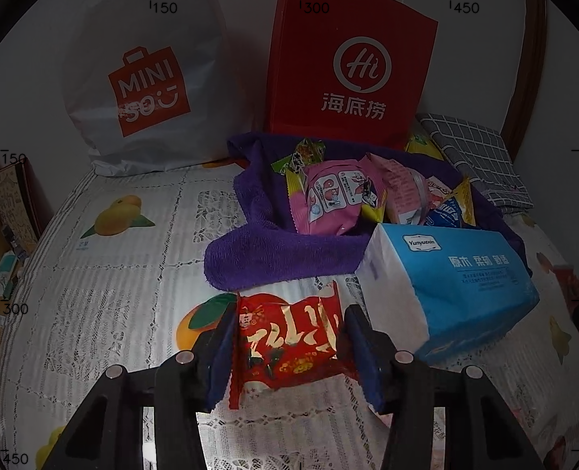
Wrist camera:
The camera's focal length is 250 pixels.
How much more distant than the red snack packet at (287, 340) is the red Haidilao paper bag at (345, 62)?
Something like 16.9 cm.
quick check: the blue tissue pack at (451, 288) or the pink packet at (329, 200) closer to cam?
The blue tissue pack is closer to the camera.
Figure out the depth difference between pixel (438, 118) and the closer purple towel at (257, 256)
Pixel (438, 118) is farther by 23.9 cm.
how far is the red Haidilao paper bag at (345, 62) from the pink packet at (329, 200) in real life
It comes to 21.8 cm.
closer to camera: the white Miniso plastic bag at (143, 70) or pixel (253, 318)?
Pixel (253, 318), it seems.
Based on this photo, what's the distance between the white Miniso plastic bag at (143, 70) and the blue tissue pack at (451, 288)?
That's roughly 34.1 cm.
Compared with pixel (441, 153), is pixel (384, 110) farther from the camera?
no
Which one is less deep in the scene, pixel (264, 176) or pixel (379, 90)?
Pixel (264, 176) sits closer.
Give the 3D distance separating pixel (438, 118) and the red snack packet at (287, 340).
~52.0 cm
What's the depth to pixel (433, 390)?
The depth is 5.2 cm.
